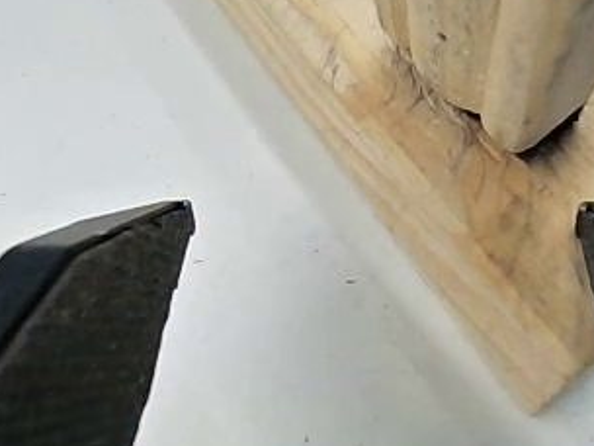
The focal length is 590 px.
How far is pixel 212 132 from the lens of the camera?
6.08 inches

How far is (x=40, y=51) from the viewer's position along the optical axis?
0.18m

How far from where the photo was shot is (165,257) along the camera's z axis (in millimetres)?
97

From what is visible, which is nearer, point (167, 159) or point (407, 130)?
point (407, 130)

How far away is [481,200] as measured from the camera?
0.340ft

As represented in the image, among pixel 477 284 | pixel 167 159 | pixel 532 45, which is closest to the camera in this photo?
pixel 532 45

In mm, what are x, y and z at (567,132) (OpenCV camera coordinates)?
(51, -17, 105)

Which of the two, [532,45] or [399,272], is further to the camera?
[399,272]

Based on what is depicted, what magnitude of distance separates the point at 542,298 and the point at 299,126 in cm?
7.8

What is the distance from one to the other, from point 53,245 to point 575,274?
0.08 meters

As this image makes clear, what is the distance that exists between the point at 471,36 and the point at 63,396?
0.07 m

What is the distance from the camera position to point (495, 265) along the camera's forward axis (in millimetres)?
99

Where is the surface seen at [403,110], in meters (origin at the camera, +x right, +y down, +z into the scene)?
(0.021, -0.023, 0.116)

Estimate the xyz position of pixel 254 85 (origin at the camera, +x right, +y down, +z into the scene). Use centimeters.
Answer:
(-1.1, -3.7, 15.9)

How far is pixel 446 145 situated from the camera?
0.11 metres

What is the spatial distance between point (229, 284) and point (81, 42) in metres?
0.09

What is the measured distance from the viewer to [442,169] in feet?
0.35

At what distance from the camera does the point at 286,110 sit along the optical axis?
0.503ft

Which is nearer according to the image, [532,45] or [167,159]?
[532,45]

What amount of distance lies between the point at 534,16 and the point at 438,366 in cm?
7.2

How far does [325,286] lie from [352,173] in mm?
26

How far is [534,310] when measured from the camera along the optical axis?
0.10 meters

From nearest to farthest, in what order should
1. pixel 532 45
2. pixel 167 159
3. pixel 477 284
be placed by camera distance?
pixel 532 45 < pixel 477 284 < pixel 167 159
